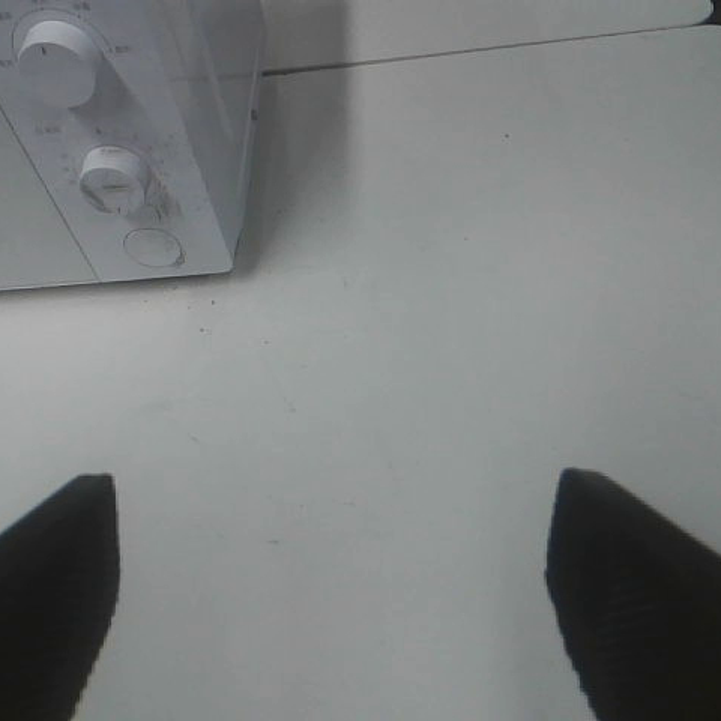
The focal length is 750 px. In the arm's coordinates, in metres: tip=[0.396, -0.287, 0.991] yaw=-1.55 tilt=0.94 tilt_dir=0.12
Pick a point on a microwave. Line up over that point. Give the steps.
Microwave: at (42, 141)
Spot straight below the gripper: (394, 712)
Error right in the image ≈ -0.174 m
Error up in the image ≈ 0.275 m
Image right, in the arm's axes = (cos(yaw), sin(yaw)) = (cos(-1.55), sin(-1.55)) = (0.021, -1.000)
Image up, in the arm's axes = (-sin(yaw), cos(yaw)) = (1.000, 0.021)
Move = error right × image right + error up × image up = -0.174 × (0.021, -1.000) + 0.275 × (1.000, 0.021) = (0.271, 0.180) m
Goal = tip + move = (0.396, -0.287) + (0.271, 0.180) = (0.667, -0.107) m
Length of the move = √(0.271² + 0.180²) = 0.325 m
Lined up before moving (within 0.02 m)? 0.325 ≥ 0.02, so no
